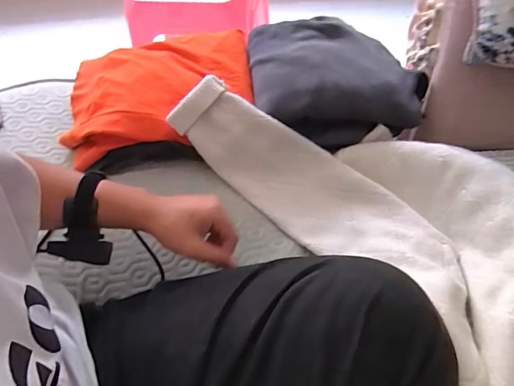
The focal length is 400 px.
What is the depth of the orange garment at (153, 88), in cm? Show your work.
Edge pixels: (60, 136), (252, 86)
Physical span ~ 33.4 cm
Span in the image = sqrt((252 - 60)**2 + (136 - 86)**2) = 198 px
Distance = focal length * physical span / span in the image = 400 * 33.4 / 198 = 67.5 cm
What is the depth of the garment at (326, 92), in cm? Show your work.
Edge pixels: (249, 33), (409, 130)
Physical span ~ 30.4 cm
Span in the image = sqrt((409 - 249)**2 + (130 - 33)**2) = 187 px
Distance = focal length * physical span / span in the image = 400 * 30.4 / 187 = 65.0 cm
